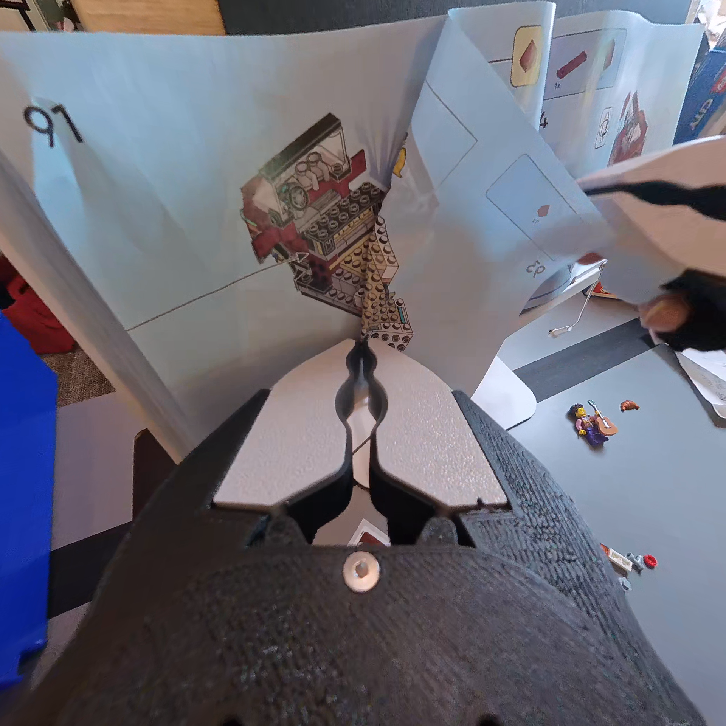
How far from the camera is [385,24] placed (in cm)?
8.7

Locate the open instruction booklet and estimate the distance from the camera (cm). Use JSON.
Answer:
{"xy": [165, 204], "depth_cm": 8.1}

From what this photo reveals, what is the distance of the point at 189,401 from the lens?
11.2 cm

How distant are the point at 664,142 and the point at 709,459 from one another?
11.88 inches

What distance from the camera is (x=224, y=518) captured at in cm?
6.1

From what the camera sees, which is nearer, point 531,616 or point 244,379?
point 531,616

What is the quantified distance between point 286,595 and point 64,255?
95 millimetres

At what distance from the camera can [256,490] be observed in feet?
0.217

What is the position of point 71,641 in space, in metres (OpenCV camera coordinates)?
(-0.043, 0.041, 0.045)

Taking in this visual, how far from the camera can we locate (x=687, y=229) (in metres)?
0.117

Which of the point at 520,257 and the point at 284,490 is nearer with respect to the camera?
the point at 284,490

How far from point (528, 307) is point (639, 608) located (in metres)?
0.248

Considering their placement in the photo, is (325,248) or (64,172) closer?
(64,172)

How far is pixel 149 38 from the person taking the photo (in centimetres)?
6.7

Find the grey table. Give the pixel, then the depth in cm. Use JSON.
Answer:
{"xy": [628, 491], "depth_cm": 28.5}

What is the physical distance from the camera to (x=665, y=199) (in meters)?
0.127

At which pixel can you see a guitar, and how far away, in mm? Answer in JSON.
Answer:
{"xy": [608, 427], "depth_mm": 305}

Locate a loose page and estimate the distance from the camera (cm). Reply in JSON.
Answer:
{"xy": [471, 165], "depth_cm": 10.6}

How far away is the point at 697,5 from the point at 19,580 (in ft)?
1.851

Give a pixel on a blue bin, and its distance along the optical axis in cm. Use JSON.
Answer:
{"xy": [23, 511], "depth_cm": 22.8}

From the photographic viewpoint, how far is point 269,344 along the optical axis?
0.382ft

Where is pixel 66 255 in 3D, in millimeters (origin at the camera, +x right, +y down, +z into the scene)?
(-75, -27, 77)
